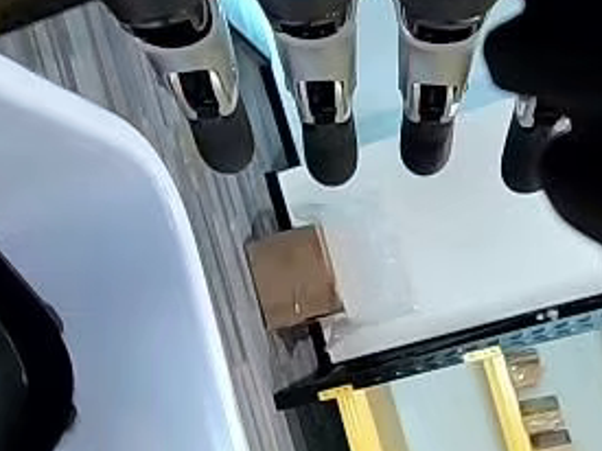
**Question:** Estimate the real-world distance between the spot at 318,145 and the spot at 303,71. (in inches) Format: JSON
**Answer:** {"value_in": 1.0}

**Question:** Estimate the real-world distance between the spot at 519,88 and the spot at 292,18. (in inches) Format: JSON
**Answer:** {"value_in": 3.4}

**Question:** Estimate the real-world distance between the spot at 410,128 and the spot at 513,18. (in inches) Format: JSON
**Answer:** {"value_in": 4.6}

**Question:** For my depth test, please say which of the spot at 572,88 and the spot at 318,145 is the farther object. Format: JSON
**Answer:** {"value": "spot at 318,145"}

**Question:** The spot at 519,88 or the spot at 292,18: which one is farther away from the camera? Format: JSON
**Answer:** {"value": "spot at 292,18"}

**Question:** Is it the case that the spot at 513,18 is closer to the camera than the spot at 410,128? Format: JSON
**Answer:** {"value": true}

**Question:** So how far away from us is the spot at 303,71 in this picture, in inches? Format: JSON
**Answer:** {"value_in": 6.5}

